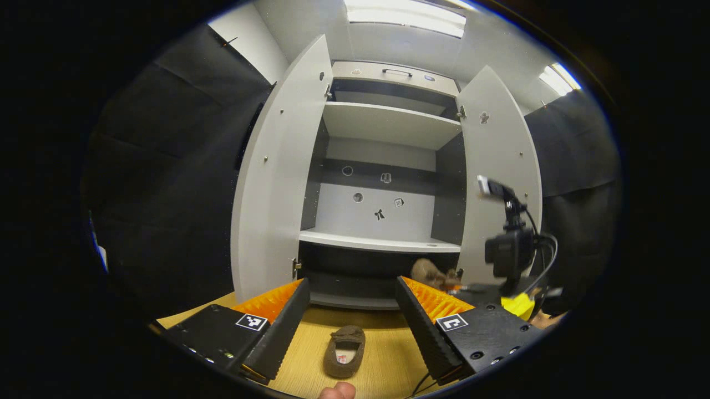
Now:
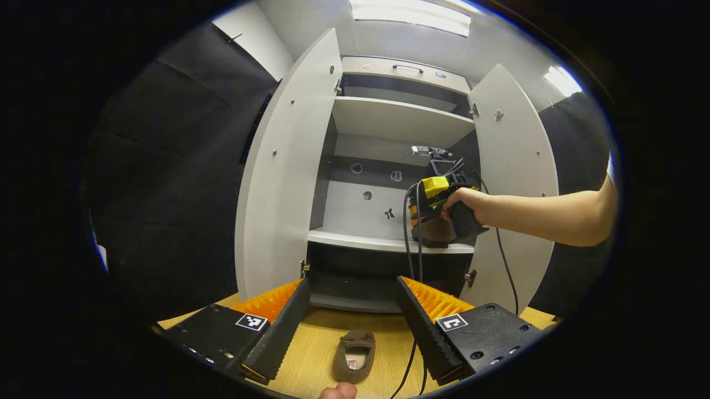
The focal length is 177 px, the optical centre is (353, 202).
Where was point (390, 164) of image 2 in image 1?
[380, 167]
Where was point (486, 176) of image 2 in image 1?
[471, 177]
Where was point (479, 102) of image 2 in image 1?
[466, 104]
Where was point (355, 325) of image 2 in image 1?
[346, 321]
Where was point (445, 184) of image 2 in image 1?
moved
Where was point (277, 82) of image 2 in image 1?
[271, 85]
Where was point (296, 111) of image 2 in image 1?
[286, 119]
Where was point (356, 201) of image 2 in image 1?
[347, 203]
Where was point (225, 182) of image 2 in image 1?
[221, 184]
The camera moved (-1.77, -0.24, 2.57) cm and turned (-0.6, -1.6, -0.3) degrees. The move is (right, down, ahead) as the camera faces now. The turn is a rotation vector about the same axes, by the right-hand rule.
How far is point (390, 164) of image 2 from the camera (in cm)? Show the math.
Same point in image 1: (380, 167)
Lens distortion: small
With the camera's turn undone = (380, 167) rotated by (0.6, 1.6, 0.3) degrees = (385, 165)
Shift in x = 385 - 390 = -5 px, too small to triangulate
Depth by eye: about 73.5 cm
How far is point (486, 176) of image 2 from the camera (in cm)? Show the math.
Same point in image 1: (471, 177)
Lens distortion: too large to triangulate
Depth by eye: about 41.1 cm
